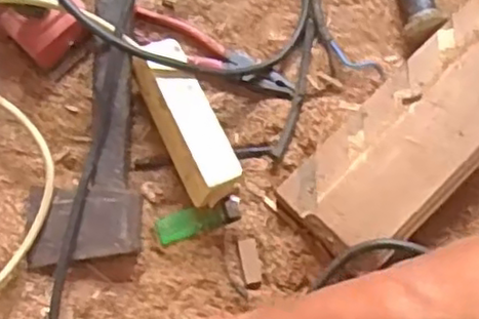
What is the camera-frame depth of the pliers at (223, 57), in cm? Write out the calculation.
Edges: (133, 13), (292, 96)
Actual size across the line of sight ~ 18.6 cm
Apparent size = sqrt((292 - 133)**2 + (96 - 13)**2) = 179 px
Focal length ~ 690 px
Distance from the camera = focal length * actual size / apparent size = 690 * 18.6 / 179 = 71.7 cm
